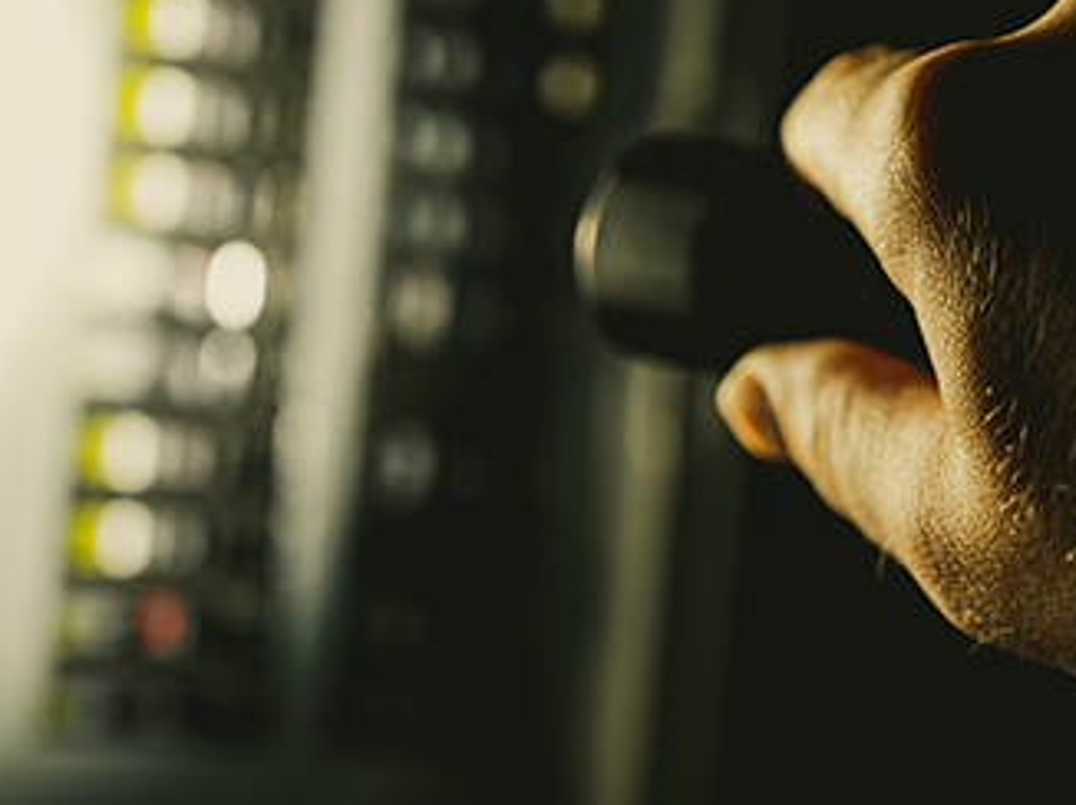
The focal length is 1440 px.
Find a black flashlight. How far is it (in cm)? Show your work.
Pixel: (727, 258)
Edge pixels: (579, 219), (912, 315)
Size in the image = sqrt((912 - 579)**2 + (315 - 219)**2) = 347 px
Real size ~ 5.2 cm
Depth = focal length * real size / size in the image = 1440 * 5.2 / 347 = 21.6 cm
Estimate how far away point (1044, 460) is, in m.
0.174
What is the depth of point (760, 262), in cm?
21.3
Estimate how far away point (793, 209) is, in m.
0.211
